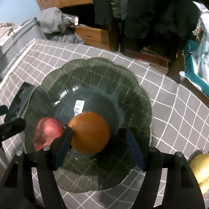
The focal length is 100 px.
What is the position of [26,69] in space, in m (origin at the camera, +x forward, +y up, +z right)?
(0.270, 0.131, -0.293)

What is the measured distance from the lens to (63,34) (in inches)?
22.16

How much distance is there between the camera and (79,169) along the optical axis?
15.8cm

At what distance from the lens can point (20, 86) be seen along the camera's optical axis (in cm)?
25.0

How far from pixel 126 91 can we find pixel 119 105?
0.097 ft

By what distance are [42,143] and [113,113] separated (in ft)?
0.45

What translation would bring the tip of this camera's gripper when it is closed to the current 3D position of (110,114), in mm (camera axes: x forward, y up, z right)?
(58, 18, 18)

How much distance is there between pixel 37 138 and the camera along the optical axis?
12.6cm

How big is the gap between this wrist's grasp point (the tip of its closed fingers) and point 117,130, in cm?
5.4

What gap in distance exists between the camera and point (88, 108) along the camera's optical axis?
19.9cm

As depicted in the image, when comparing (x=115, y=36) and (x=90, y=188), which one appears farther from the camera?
(x=115, y=36)

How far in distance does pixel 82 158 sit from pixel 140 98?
151mm

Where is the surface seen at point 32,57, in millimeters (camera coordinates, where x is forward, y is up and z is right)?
(284, 186, -285)

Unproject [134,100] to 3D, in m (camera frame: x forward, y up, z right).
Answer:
(0.160, 0.006, 0.050)

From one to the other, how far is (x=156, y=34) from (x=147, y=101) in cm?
43.4

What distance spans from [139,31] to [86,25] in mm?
562

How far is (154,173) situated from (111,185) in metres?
0.12

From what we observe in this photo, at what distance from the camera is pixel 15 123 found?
0.08m

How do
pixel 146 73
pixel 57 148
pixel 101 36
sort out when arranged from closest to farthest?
pixel 57 148 < pixel 146 73 < pixel 101 36

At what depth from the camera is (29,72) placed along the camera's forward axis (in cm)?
26.6

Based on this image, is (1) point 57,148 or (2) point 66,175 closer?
(1) point 57,148

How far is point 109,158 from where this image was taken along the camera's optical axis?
0.15m

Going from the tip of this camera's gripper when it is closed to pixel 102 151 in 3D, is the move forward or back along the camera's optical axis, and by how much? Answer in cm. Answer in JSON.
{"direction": "forward", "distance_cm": 3.5}

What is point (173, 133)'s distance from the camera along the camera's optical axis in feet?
0.48

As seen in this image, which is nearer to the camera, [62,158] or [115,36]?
[62,158]

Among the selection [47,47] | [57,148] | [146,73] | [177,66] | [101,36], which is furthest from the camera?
[101,36]

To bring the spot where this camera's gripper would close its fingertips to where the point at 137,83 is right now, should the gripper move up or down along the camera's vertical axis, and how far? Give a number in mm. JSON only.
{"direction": "up", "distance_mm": 69}
